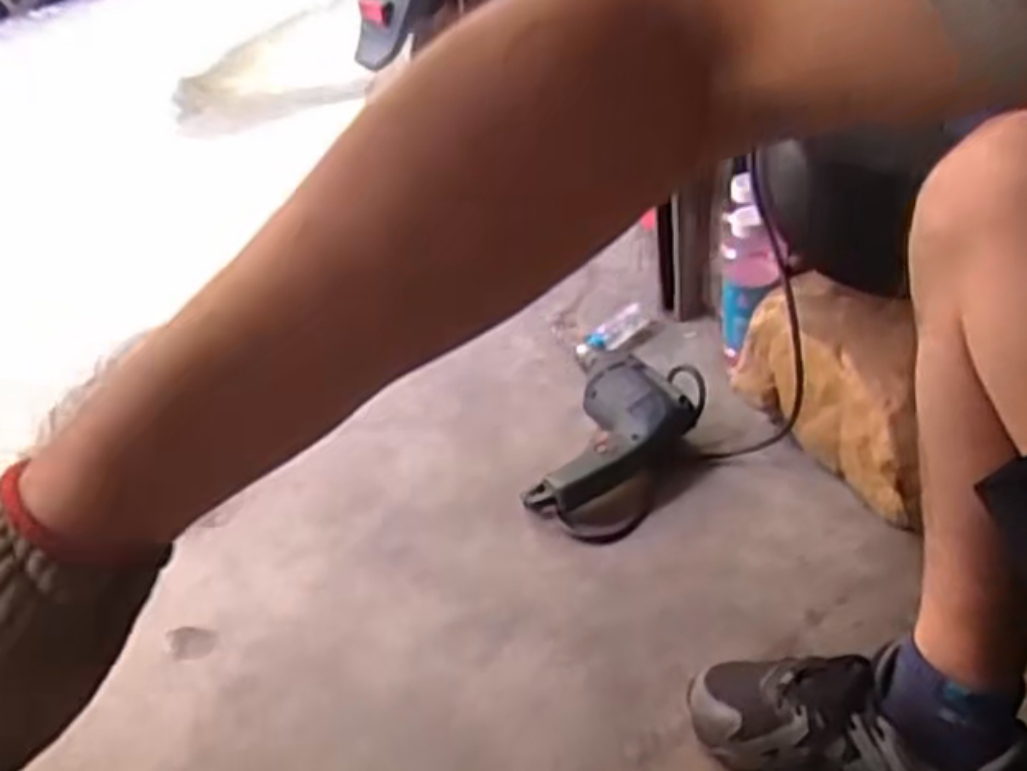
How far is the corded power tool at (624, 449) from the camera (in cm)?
110.2
